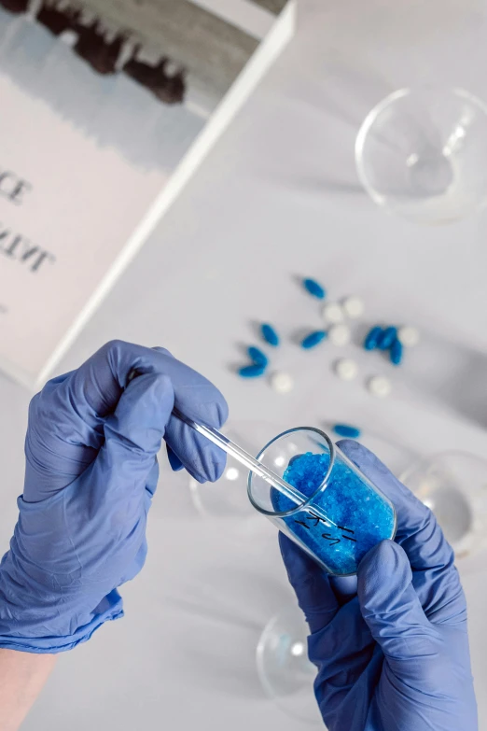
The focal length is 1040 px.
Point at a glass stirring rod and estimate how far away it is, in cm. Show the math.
Pixel: (249, 462)
Edge pixels: (174, 408), (333, 524)
Span in the image = √((333 - 174)² + (524 - 408)²) = 197 px
True span ≈ 7.8 cm
Distance = focal length × true span / span in the image = 1040 × 7.8 / 197 = 41.2 cm
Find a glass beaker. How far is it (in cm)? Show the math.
Pixel: (326, 499)
Edge pixels: (270, 442), (367, 550)
Span in the image = √((367 - 270)² + (550 - 442)²) = 145 px
True span ≈ 5.8 cm
Distance = focal length × true span / span in the image = 1040 × 5.8 / 145 = 41.6 cm
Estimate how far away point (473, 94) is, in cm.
56.2
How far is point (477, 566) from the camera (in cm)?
53.8
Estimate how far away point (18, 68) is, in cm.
58.1
